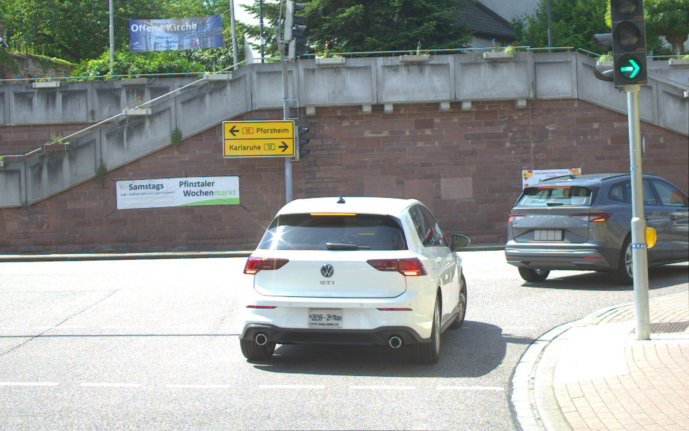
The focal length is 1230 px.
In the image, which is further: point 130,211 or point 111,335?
point 130,211

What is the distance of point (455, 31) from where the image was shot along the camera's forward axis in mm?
41371

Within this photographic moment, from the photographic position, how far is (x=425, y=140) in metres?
35.1

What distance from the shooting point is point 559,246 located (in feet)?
57.2

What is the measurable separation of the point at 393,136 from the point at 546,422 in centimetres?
2716

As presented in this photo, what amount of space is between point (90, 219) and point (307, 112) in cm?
689

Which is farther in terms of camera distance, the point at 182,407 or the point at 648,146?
the point at 648,146

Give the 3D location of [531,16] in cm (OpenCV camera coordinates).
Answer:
(765, -780, 4964)

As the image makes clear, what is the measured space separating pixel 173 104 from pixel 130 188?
266 centimetres

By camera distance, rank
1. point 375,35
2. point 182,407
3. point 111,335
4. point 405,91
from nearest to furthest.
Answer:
point 182,407 → point 111,335 → point 405,91 → point 375,35

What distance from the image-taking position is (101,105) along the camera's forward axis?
124 ft

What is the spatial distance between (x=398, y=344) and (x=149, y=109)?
28542 mm

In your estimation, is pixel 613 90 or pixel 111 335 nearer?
pixel 111 335

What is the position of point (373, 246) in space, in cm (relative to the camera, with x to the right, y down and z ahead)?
(25, 29, 1000)

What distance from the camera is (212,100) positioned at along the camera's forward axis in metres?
34.9

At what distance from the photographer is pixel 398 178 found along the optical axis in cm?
3510

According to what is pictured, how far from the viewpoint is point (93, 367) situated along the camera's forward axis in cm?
1076

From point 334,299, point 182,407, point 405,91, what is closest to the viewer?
point 182,407

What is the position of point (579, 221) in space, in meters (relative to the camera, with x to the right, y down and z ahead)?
(3.33, 0.15, 17.31)

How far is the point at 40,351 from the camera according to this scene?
11.8 metres

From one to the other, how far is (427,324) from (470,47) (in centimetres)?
3119

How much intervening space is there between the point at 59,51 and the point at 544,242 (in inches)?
1749

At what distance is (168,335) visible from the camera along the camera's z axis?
1294cm
